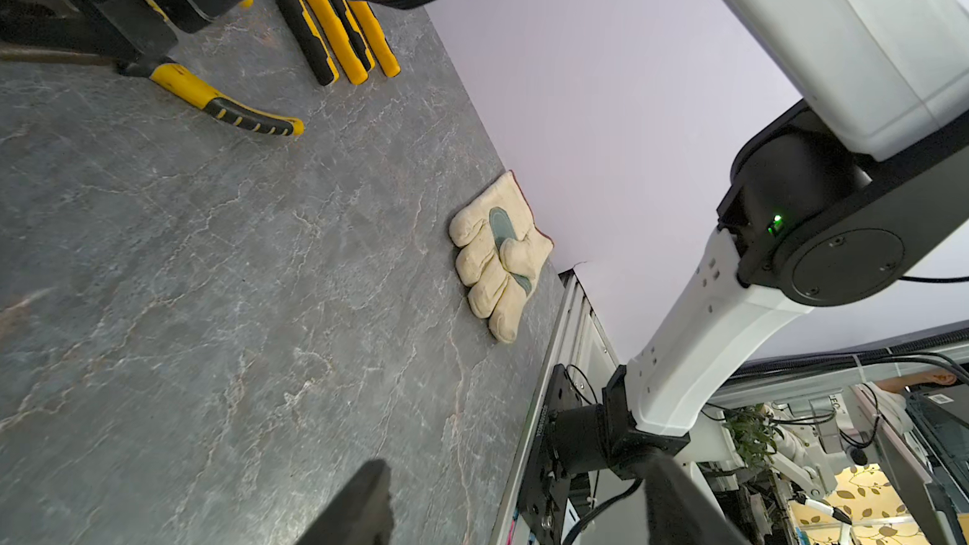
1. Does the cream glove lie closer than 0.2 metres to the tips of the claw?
No.
